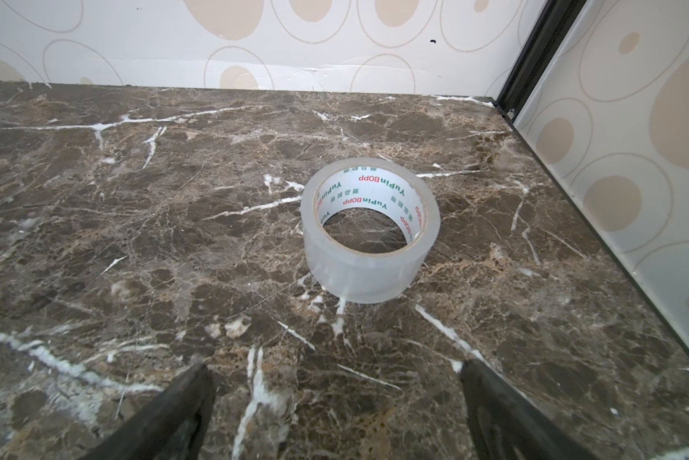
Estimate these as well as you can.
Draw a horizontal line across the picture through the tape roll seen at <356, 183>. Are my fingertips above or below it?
Below
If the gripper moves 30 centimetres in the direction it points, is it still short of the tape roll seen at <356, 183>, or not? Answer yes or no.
No
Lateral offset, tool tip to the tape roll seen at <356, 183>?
1.8 centimetres right
